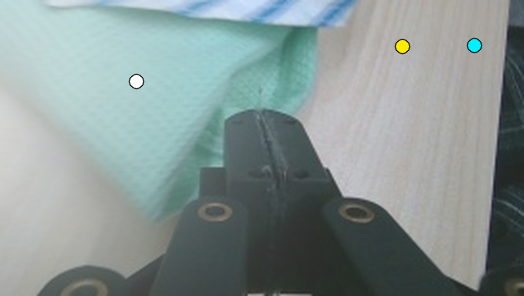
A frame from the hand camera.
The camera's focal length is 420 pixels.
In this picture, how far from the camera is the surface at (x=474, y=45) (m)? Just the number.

0.182

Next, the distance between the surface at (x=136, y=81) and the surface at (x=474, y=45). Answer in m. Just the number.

0.143

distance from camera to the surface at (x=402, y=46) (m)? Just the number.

0.171

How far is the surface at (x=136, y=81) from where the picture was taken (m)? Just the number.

0.125

